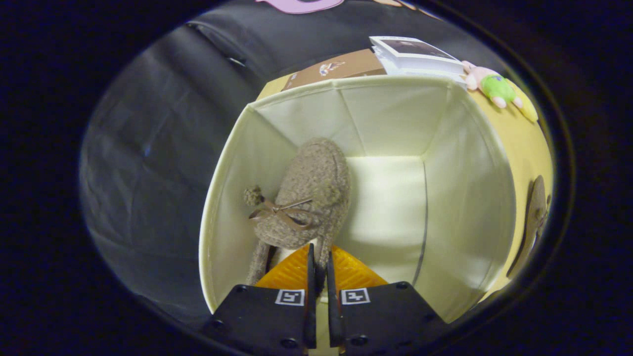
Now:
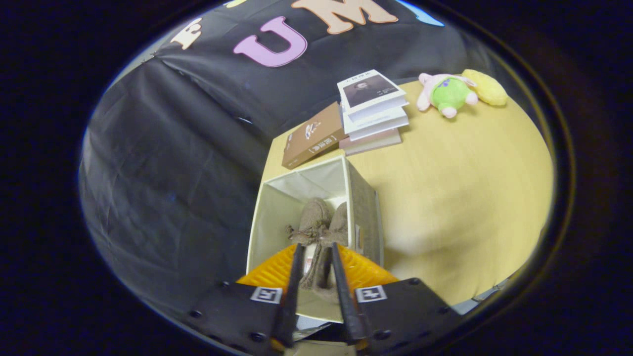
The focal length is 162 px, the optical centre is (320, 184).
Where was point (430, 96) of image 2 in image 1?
[481, 81]
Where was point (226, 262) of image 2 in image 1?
[185, 234]
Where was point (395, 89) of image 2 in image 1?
[450, 57]
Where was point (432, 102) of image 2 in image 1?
[481, 86]
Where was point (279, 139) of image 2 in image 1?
[275, 82]
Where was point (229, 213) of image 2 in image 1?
[194, 168]
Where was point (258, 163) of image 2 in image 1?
[241, 109]
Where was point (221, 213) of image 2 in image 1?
[183, 168]
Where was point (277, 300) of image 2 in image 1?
on the gripper
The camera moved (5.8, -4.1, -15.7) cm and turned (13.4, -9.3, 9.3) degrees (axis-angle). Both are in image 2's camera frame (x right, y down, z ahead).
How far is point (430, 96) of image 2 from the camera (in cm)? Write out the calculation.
Same point in image 1: (481, 81)
Lens distortion: too large to triangulate
Depth: about 30.2 cm
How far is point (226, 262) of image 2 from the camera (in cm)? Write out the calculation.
Same point in image 1: (185, 234)
Lens distortion: too large to triangulate
Depth: about 54.6 cm
